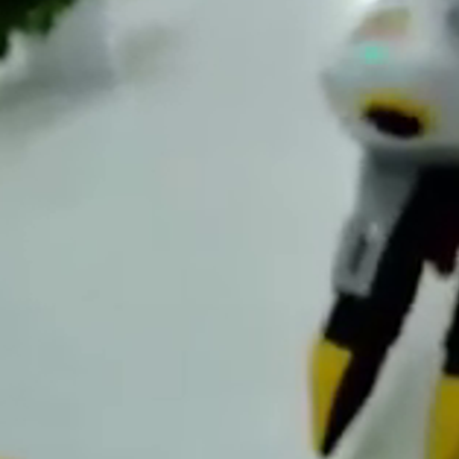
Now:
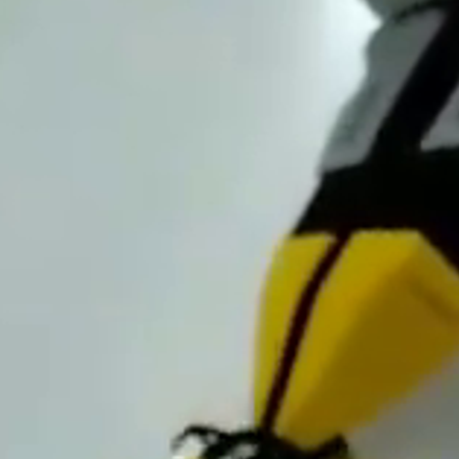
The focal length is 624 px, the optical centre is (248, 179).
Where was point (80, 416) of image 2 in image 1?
out of view
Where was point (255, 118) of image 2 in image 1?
[304, 267]
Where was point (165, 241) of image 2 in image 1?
[251, 387]
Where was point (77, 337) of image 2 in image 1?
out of view
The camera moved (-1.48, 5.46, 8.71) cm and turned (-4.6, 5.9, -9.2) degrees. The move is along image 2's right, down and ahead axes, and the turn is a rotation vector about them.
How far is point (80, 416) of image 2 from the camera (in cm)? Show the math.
Match in image 1: out of view, so can't triangulate
Depth ≈ 15.6 cm
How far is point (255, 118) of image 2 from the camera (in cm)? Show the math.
Match in image 1: (304, 267)
Lens distortion: small
Corrected for the turn = (304, 267) rotated by (4.6, -5.9, 9.2) degrees = (229, 219)
Parallax in y = 219 − 118 = 101 px
Pixels from centre = 219 − 179 = 40 px
Depth = (focal length × move down − pixels from centre × move ahead) / parallax = (624 × 5.46 − 40 × 8.71) / 101 = (3407.04 − 348.4) / 101 = 3058.64 / 101 = 30.3 cm
